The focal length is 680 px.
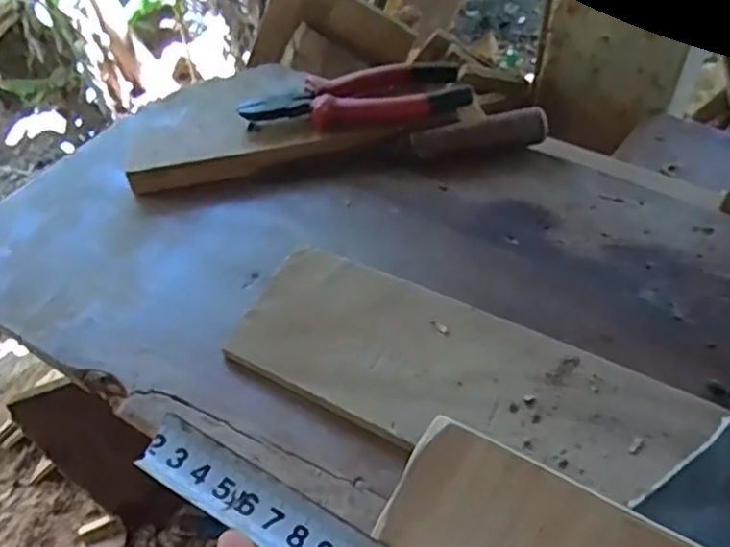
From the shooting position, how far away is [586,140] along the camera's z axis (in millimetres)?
823

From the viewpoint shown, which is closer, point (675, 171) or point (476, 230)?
point (476, 230)

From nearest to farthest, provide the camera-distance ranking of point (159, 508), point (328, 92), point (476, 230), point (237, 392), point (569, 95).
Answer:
point (237, 392)
point (476, 230)
point (328, 92)
point (569, 95)
point (159, 508)

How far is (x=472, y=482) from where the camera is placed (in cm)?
21.7

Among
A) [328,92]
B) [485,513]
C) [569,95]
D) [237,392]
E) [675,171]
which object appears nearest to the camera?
[485,513]

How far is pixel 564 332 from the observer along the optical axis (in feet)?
1.45

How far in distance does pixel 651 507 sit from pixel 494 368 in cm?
11.0

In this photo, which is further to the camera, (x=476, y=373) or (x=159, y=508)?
(x=159, y=508)

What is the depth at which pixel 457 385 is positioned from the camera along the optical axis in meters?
0.40

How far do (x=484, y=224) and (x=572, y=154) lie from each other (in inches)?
5.26

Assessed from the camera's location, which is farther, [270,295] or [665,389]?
[270,295]

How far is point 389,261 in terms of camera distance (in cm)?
49.4

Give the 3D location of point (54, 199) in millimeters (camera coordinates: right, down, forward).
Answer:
(-256, -61, 562)

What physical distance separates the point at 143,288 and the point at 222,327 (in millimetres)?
77

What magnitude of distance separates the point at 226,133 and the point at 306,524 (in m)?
0.41

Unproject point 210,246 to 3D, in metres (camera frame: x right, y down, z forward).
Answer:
(-0.117, -0.021, 0.515)

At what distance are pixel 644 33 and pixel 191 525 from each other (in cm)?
101.6

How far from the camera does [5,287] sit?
496 millimetres

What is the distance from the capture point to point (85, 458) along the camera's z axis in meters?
0.90

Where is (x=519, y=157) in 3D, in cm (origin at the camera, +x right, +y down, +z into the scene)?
(12.4, -9.3, 54.9)

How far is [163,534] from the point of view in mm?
1161

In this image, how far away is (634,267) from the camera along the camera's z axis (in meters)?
0.47

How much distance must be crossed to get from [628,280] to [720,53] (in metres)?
2.04
